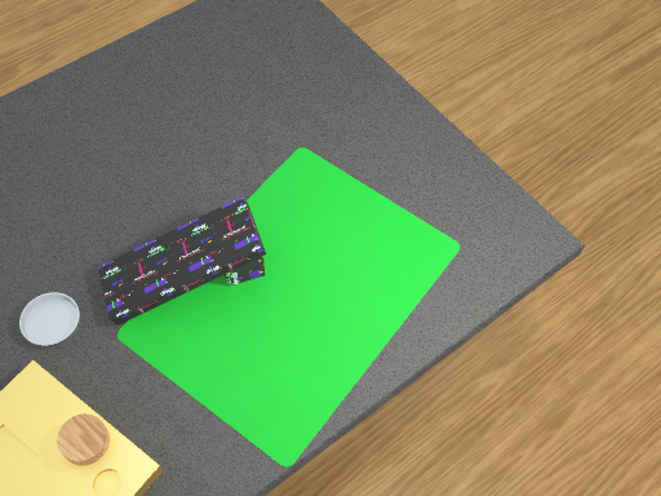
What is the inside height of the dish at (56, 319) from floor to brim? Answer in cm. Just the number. 1.0
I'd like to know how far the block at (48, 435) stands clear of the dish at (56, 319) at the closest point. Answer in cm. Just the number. 2.4
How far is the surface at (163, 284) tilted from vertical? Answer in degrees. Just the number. 71
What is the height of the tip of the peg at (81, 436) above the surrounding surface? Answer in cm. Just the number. 1.9
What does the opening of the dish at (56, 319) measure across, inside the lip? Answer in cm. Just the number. 6.9
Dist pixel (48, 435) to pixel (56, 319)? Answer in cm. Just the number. 16.0
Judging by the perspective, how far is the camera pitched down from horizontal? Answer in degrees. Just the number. 59
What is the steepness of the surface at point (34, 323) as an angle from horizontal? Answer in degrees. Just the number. 0
